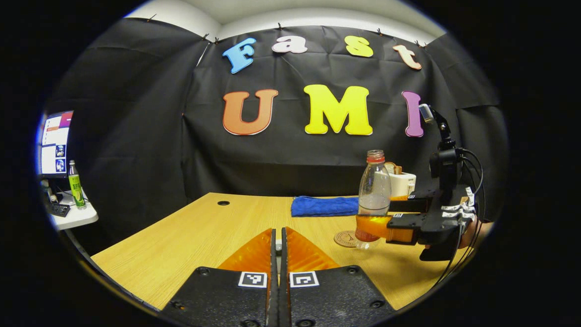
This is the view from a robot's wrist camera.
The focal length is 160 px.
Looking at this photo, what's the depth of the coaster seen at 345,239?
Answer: About 35 cm from the camera.
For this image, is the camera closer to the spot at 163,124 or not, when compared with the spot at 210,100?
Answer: Yes.
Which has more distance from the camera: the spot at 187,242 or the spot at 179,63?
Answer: The more distant is the spot at 179,63.
